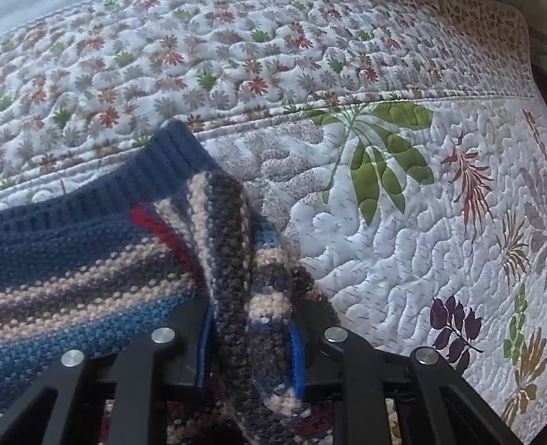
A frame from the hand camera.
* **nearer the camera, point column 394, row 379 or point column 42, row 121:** Point column 394, row 379
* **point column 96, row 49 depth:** 6.4 inches
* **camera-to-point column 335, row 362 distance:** 2.9 inches
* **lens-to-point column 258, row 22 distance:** 7.8 inches
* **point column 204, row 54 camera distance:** 7.2 inches
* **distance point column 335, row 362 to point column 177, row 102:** 6.6 inches
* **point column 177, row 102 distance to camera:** 6.8 inches
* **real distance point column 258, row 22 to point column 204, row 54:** 2.2 inches
